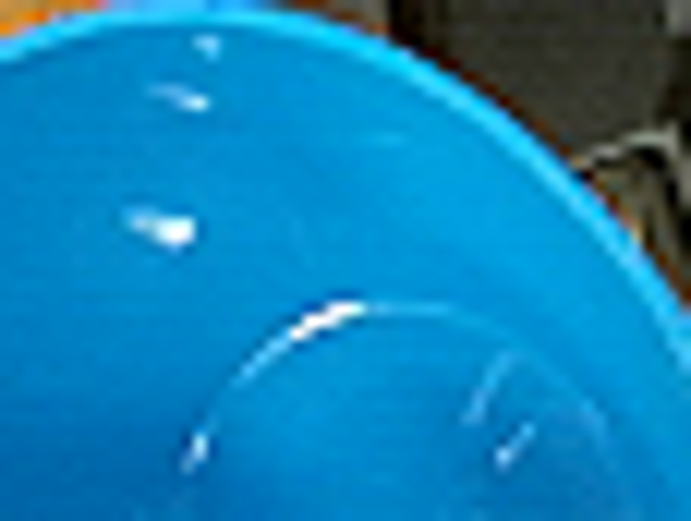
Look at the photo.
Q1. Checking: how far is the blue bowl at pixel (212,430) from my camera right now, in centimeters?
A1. 20.9 cm

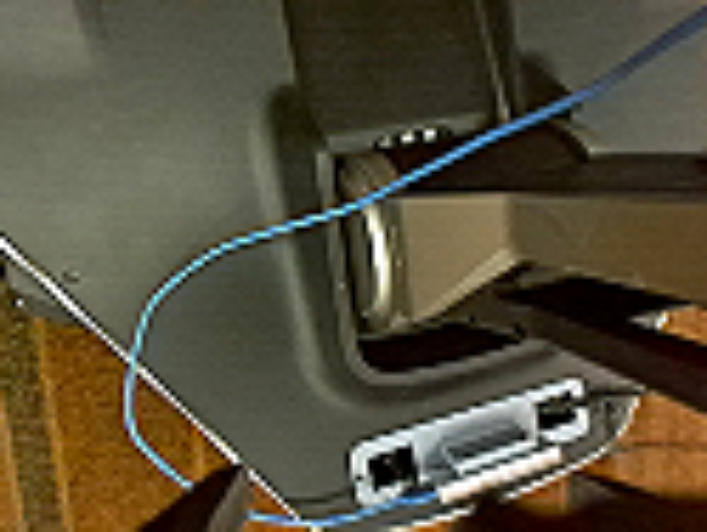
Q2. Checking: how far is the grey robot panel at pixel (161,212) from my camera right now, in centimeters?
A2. 34.6 cm

